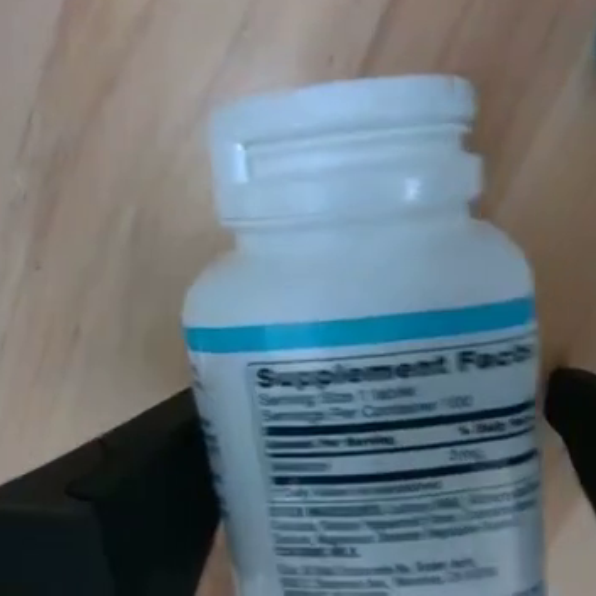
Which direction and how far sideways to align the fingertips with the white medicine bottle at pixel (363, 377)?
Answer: 0.3 in left
